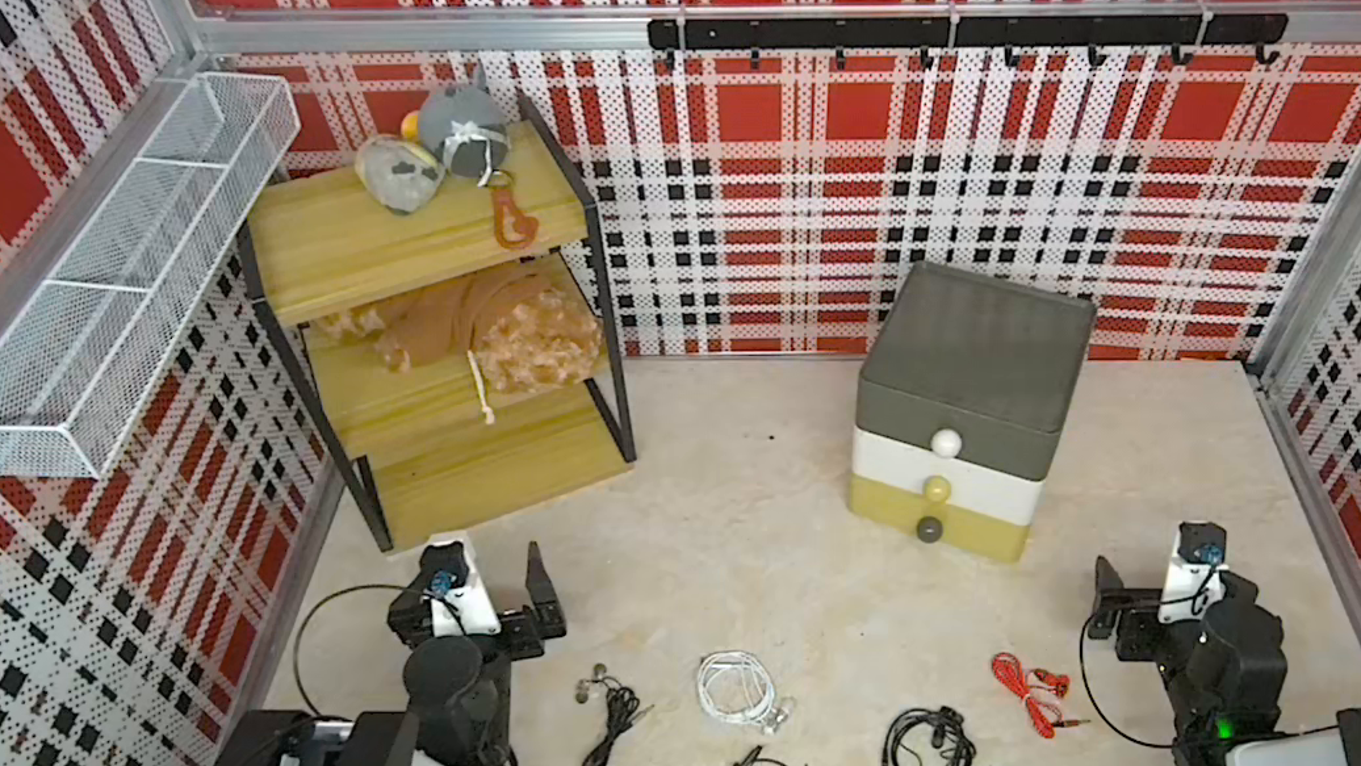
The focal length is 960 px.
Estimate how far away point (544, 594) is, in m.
0.832
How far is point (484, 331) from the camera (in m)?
0.911
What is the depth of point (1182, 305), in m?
1.225
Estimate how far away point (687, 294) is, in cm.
122.4
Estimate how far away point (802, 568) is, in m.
1.063
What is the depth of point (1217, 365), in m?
1.258
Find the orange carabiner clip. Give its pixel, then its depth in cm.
(514, 233), 86.8 cm
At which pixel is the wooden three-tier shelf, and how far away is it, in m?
(468, 368), 0.955 m
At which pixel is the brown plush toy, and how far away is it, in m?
(519, 331), 0.898 m
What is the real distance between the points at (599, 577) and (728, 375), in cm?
36.6
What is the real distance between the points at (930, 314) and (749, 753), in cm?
61.4
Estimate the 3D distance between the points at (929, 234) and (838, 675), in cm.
53.6
